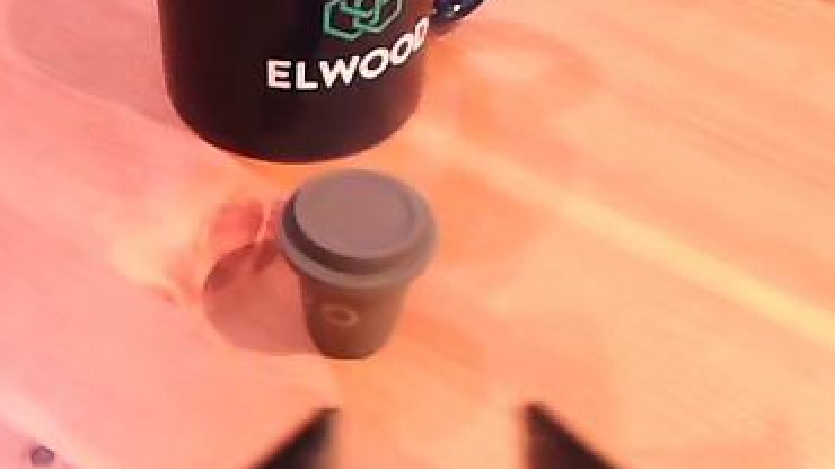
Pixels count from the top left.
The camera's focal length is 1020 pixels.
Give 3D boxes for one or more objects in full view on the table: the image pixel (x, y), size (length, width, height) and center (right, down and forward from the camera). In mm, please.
- miniature brown coffee cup: [355, 240], [32, 31, 41], [-16, 11, 244] mm

